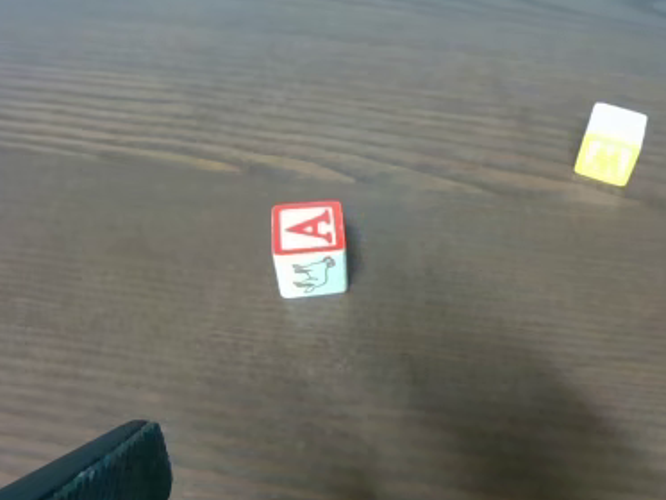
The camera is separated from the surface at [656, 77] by 37 cm.
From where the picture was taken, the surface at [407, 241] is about 29 cm away.
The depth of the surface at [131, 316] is 27 cm.
